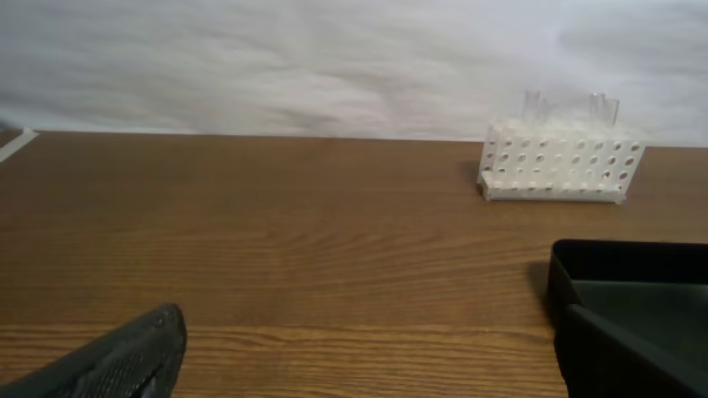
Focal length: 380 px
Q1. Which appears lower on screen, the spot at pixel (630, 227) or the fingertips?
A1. the fingertips

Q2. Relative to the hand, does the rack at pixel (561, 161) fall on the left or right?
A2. right

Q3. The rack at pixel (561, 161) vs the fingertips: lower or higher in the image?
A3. higher

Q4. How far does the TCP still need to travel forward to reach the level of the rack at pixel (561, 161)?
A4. about 14.4 inches

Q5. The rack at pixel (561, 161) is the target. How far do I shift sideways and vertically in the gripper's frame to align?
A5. right 8.3 inches, then down 4.0 inches

